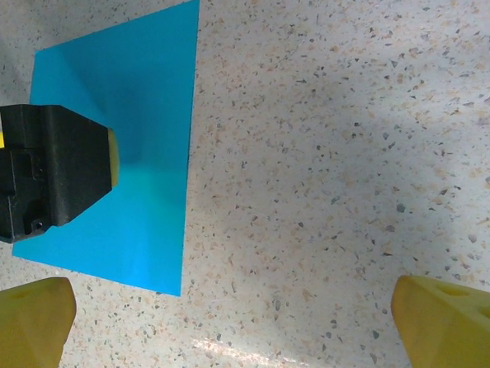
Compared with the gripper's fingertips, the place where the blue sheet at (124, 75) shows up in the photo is higher.
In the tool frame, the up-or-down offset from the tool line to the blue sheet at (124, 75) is 3.1 cm up.
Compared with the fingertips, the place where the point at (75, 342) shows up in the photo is lower.
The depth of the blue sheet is 24.5 cm.
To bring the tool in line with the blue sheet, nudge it left.
